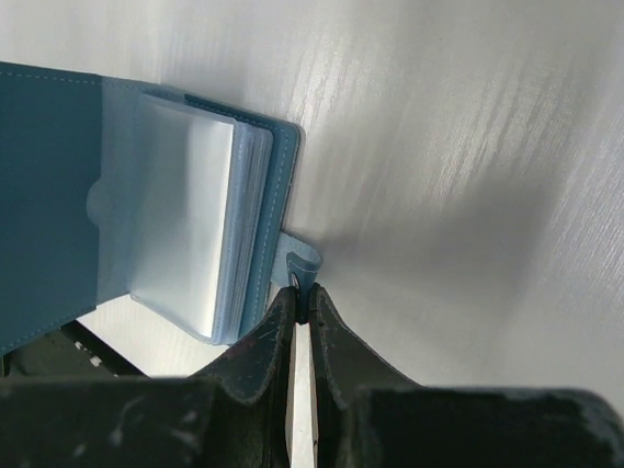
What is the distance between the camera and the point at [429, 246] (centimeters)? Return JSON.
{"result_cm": 13.9}
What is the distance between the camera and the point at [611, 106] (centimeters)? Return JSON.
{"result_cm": 10.6}
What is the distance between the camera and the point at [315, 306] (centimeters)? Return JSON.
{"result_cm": 12.3}
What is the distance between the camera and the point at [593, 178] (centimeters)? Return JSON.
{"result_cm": 11.1}
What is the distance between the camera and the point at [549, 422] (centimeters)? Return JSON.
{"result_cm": 3.2}
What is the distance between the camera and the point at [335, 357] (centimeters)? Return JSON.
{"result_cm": 8.6}
